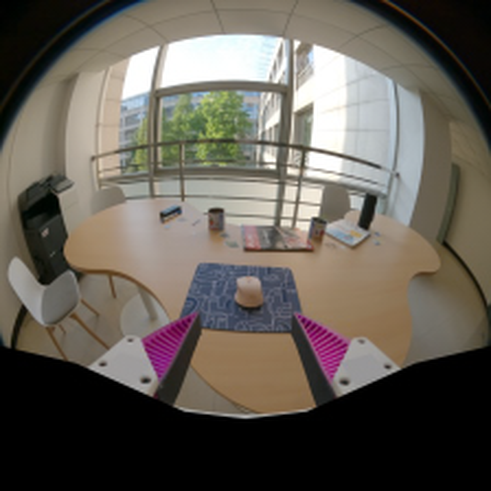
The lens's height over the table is 0.378 m.
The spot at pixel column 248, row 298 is 0.030 m above the table.
